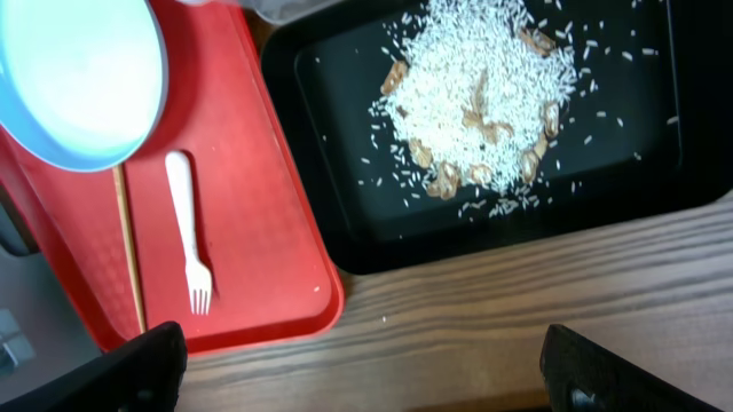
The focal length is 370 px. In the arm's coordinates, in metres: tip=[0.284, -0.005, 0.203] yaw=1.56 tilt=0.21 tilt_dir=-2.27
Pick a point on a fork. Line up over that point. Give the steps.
Fork: at (176, 160)
Where the gripper would land: (407, 172)
Gap right in the picture ≈ -0.198 m
Gap up in the picture ≈ 0.002 m
Picture right, in the arm's axes = (cos(yaw), sin(yaw)) = (cos(1.56), sin(1.56)) = (0.011, 1.000)
Picture up, in the arm's axes = (-sin(yaw), cos(yaw)) = (-1.000, 0.011)
Move = gap right × picture right + gap up × picture up = -0.198 × (0.011, 1.000) + 0.002 × (-1.000, 0.011) = (-0.004, -0.198) m
Target = tip + move = (0.284, -0.005) + (-0.004, -0.198) = (0.280, -0.203) m
Length of the move = √((-0.004)² + (-0.198)²) = 0.198 m
Lined up to begin with (within 0.02 m)? 0.198 ≥ 0.02, so no
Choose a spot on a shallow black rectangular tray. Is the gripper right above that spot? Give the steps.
Shallow black rectangular tray: at (326, 63)
Where the gripper would land: (407, 172)
Gap right in the picture ≈ -0.063 m
Gap up in the picture ≈ 0.080 m
Picture right, in the arm's axes = (cos(yaw), sin(yaw)) = (cos(1.56), sin(1.56)) = (0.011, 1.000)
Picture up, in the arm's axes = (-sin(yaw), cos(yaw)) = (-1.000, 0.011)
Move = gap right × picture right + gap up × picture up = -0.063 × (0.011, 1.000) + 0.080 × (-1.000, 0.011) = (-0.081, -0.062) m
Target = tip + move = (0.284, -0.005) + (-0.081, -0.062) = (0.203, -0.067) m
Length of the move = √((-0.081)² + (-0.062)²) = 0.102 m
Lined up (within 0.02 m)? 0.102 ≥ 0.02, so no
